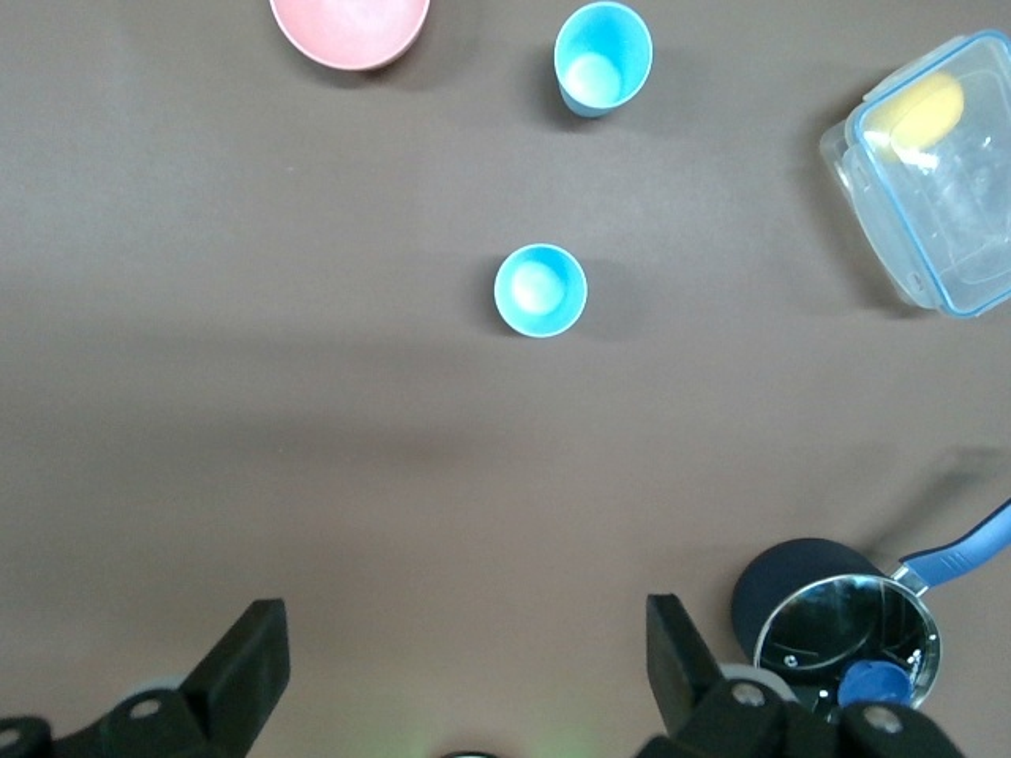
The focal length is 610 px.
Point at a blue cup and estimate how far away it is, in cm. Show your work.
Position in the image: (602, 46)
Edges: (557, 69), (652, 45)
Size in the image = √((652 − 557)² + (69 − 45)²) = 98 px
Real size ≈ 8.0 cm
Distance = focal length × real size ÷ size in the image = 610 × 8.0 ÷ 98 = 49.8 cm
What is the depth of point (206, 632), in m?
0.675
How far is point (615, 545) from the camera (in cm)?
63.7
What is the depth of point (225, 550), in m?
0.653
